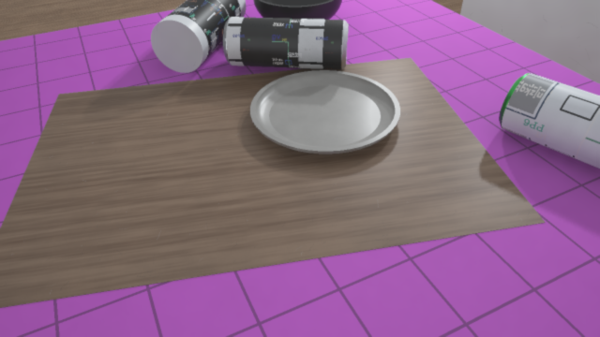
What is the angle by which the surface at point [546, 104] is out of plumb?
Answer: About 43 deg
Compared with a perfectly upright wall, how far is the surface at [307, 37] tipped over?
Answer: About 39 deg
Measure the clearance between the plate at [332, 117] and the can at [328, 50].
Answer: About 0.008m
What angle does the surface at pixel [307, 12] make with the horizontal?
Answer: About 83 deg
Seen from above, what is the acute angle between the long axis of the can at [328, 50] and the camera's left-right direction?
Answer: About 7 deg
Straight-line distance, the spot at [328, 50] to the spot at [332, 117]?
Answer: About 0.089m
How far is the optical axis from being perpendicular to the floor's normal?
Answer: About 40 deg
